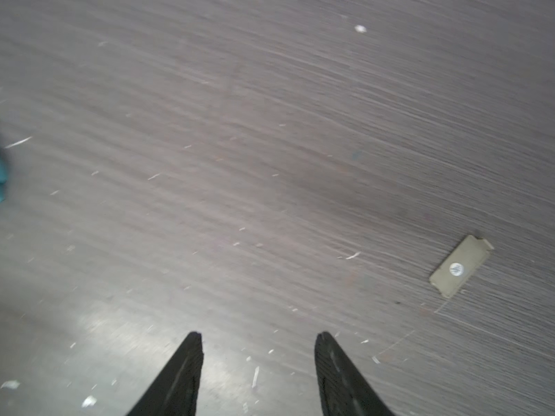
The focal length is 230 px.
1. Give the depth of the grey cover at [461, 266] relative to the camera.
228mm
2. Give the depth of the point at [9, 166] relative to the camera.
208mm
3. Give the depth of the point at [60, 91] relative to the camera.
217mm
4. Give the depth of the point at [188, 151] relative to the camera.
222mm
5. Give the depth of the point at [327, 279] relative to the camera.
221mm
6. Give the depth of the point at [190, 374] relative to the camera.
75mm
